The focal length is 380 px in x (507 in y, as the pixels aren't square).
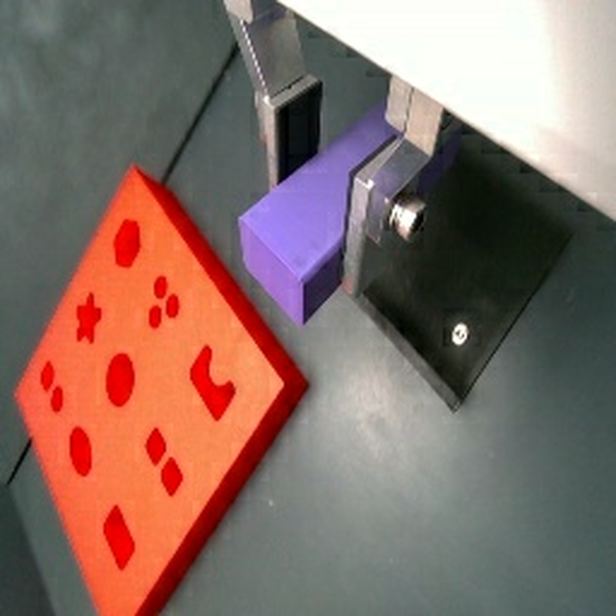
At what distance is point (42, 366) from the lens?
1.273 ft

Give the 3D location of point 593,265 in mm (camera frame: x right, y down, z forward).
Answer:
(194, -22, 248)

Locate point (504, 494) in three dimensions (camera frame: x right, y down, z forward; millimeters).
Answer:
(138, 94, 254)

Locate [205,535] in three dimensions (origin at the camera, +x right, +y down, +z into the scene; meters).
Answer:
(-0.084, 0.149, 0.332)

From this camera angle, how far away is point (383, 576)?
28.0 centimetres

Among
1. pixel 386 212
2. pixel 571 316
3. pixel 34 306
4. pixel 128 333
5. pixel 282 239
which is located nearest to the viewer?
pixel 386 212

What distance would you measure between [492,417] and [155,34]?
0.39m

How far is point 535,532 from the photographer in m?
0.24

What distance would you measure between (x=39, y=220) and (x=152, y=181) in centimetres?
12.7

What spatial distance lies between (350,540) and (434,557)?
62mm

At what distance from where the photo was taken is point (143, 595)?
306mm

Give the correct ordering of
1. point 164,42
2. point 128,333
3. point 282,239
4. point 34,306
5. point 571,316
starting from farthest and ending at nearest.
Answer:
point 34,306
point 164,42
point 128,333
point 571,316
point 282,239

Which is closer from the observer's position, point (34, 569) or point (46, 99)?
point (46, 99)

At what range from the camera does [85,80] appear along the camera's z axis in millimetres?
360

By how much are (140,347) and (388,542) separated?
240mm

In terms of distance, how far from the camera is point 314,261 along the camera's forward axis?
13.6 cm

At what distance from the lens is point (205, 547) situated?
0.34 meters

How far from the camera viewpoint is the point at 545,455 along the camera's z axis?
247 mm

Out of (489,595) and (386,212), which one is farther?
(489,595)

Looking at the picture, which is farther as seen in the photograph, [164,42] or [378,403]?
[164,42]

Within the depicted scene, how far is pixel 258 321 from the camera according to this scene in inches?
12.95

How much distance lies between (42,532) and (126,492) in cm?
19.9

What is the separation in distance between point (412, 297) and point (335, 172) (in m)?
0.15
